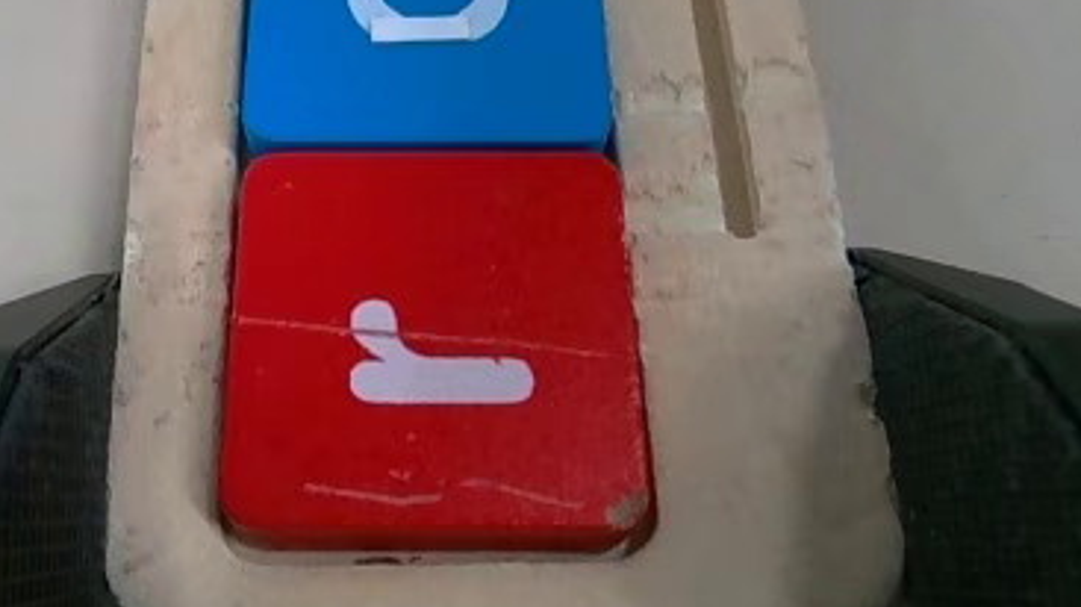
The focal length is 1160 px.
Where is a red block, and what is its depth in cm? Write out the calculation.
Location: (431, 372)
Edges: (231, 353), (637, 353)
Size in pixels = 637 - 231 = 406 px
Physical size ≈ 3.2 cm
Depth = focal length × physical size / size in pixels = 1160 × 3.2 / 406 = 9.1 cm
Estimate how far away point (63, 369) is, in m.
0.082
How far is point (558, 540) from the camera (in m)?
0.086
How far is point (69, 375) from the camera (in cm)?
8.4
